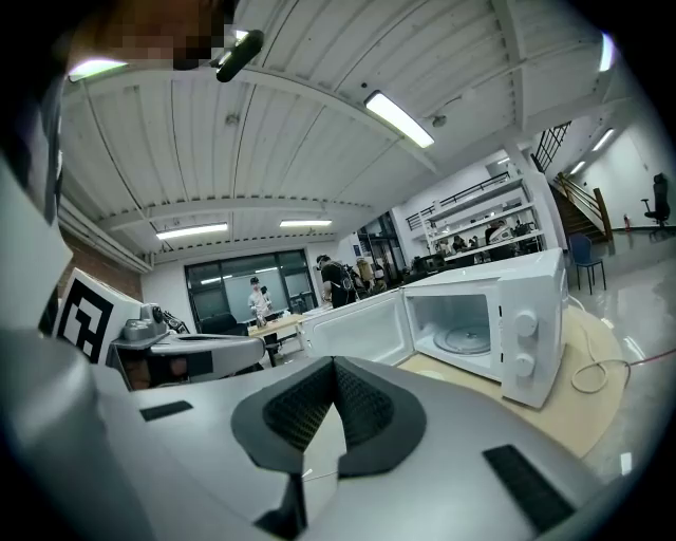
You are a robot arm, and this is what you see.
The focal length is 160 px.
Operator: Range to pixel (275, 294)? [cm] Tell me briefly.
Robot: In this image, the depth of pixel (275, 294) is roughly 444.4 cm.
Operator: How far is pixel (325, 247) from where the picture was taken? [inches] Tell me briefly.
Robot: Pixel (325, 247) appears at a camera distance of 201.6 in.
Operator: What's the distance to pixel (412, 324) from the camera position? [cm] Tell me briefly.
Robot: From where the picture was taken, pixel (412, 324) is about 52.0 cm away.
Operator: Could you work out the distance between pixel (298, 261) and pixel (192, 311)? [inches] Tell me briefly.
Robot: distance from pixel (298, 261) to pixel (192, 311) is roughly 129.5 in
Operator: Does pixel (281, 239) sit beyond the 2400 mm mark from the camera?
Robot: Yes.
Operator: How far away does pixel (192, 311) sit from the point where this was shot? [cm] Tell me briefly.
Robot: The range from the camera to pixel (192, 311) is 321.5 cm.
